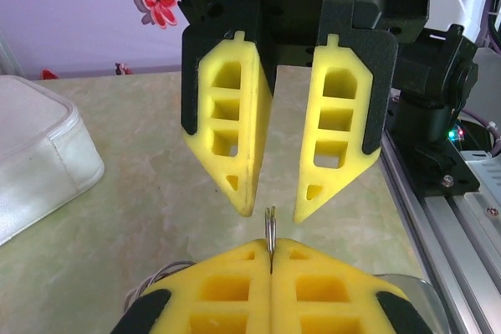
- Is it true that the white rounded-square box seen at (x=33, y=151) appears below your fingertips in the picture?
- No.
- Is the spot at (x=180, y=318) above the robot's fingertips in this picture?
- No.
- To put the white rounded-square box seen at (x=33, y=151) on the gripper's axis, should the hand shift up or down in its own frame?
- The gripper should go down.
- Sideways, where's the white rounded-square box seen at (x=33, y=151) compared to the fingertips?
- Around 246 mm to the left.
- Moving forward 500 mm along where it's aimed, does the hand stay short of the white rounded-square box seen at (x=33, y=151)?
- no
